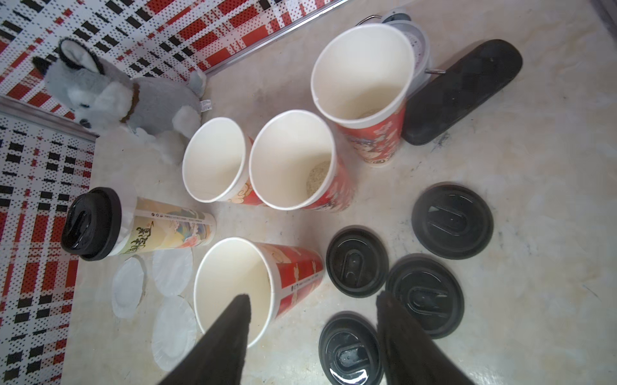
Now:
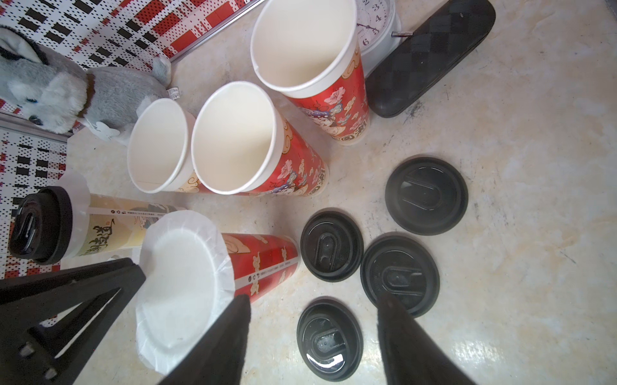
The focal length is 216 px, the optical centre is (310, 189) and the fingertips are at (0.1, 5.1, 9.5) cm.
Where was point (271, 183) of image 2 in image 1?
[319, 202]
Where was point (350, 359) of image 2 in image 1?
[373, 375]
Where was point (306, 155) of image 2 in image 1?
[346, 177]
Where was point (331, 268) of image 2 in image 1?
[357, 284]
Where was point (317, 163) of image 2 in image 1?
[351, 184]
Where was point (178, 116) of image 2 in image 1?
[236, 134]
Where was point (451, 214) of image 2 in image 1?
[477, 240]
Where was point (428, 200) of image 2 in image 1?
[455, 226]
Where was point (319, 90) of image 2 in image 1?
[373, 123]
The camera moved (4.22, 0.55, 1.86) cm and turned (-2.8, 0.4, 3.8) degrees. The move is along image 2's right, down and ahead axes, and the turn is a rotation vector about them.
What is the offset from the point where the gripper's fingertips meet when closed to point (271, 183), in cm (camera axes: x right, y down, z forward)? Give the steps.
In image 1: (319, 202)
Lens distortion: small
With the camera's turn undone = (319, 202) rotated by (2.8, -0.4, -3.8) degrees = (318, 191)
Parallax in x = 318 - 271 = 47 px
Pixels from centre = 318 - 310 = 8 px
Depth = (focal length × move right - pixels from centre × move ahead) / parallax = (216 × 4.22 - 8 × 1.86) / 47 = (911.52 - 14.88) / 47 = 896.64 / 47 = 19.1 cm
Right of the camera = (x - centre x) × depth / focal length = (271 - 310) × 19.1 / 216 = -3.4 cm
Down from the camera = (y - centre y) × depth / focal length = (183 - 189) × 19.1 / 216 = -0.5 cm
Offset = (right, down, depth) - fingertips = (-3.4, -0.5, 19.1) - (0.1, 5.1, 9.5) = (-3.5, -5.6, 9.6) cm
Between the fingers? no
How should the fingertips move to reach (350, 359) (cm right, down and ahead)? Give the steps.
In image 1: (373, 375)
Lens distortion: small
With the camera's turn undone = (373, 375) rotated by (2.8, -0.4, -3.8) degrees = (380, 353)
Parallax in x = 380 - 350 = 30 px
Pixels from centre = 380 - 310 = 70 px
Depth = (focal length × move right - pixels from centre × move ahead) / parallax = (216 × 4.22 - 70 × 1.86) / 30 = (911.52 - 130.2) / 30 = 781.32 / 30 = 26.0 cm
Right of the camera ≈ 4.8 cm
Down from the camera ≈ 19.1 cm
Offset = (right, down, depth) - fingertips = (4.8, 19.1, 26.0) - (0.1, 5.1, 9.5) = (4.7, 14.0, 16.5) cm
Between the fingers? no
